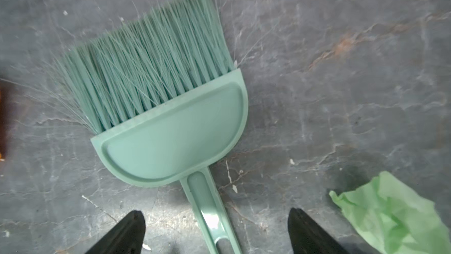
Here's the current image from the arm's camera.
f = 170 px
Pulling a string tight with the brush near (178,138) as the anchor and the pale green wad near (394,222) as the far end, which way does it stretch in the image, right or left? Return JSON.
Answer:
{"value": "right"}
If the image were rotated by 180 degrees, would the pale green wad near (394,222) lie to the right or left of the brush near (178,138)? Return JSON.
Answer:
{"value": "left"}
